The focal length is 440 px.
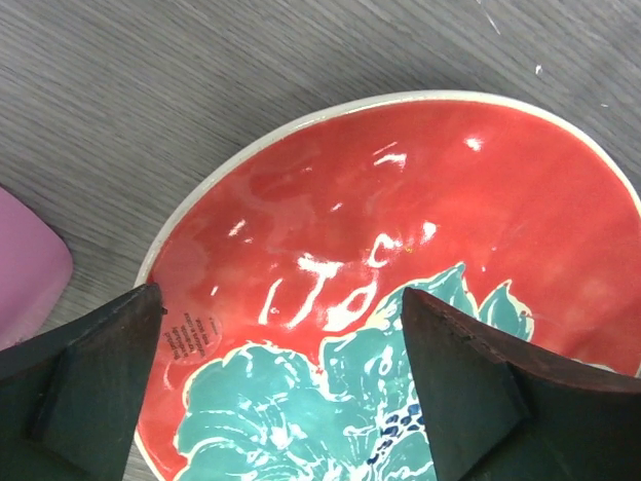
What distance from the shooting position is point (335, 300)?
178 mm

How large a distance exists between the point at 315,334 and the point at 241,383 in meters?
0.037

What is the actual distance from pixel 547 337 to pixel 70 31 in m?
0.228

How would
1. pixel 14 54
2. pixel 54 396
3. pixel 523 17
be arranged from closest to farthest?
pixel 54 396 < pixel 14 54 < pixel 523 17

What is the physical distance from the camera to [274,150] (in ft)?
0.459

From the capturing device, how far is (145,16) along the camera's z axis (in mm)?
152

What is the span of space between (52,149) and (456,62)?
0.160 meters

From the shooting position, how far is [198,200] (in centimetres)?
14.1

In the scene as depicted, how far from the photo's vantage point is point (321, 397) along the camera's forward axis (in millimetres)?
195

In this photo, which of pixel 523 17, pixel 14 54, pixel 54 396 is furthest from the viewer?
pixel 523 17

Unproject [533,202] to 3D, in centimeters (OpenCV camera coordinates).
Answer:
(8.0, -1.4, 17.4)

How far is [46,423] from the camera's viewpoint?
0.075 meters

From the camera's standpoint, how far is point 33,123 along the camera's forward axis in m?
0.156

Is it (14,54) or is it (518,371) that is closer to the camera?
(518,371)

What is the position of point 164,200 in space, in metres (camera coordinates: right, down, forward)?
(-0.063, -0.016, 0.175)

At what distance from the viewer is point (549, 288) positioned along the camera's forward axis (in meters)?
0.193

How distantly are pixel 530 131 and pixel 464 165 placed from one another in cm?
2.4

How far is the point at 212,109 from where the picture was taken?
167mm

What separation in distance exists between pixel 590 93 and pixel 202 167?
6.49 inches

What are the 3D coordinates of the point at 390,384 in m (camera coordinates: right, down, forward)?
(0.031, 0.064, 0.199)

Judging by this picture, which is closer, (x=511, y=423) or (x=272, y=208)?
(x=511, y=423)
